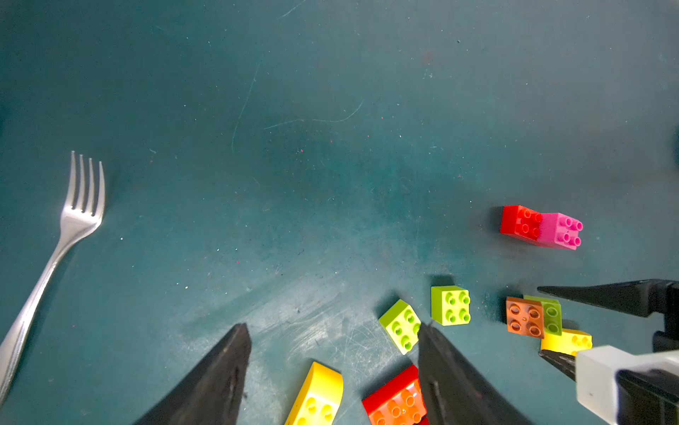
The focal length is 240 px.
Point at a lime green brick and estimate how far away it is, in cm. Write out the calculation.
Pixel: (399, 321)
Edge pixels: (389, 336), (417, 316)
Apparent span = √((417 - 389)² + (336 - 316)²) = 34 px
Physical span ≈ 3.2 cm
Depth = focal length × physical span / apparent span = 240 × 3.2 / 34 = 22.6 cm
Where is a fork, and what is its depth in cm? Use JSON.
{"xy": [79, 223], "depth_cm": 18.6}
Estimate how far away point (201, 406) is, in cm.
6.3
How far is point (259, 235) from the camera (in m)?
0.22
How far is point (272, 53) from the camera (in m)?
0.23
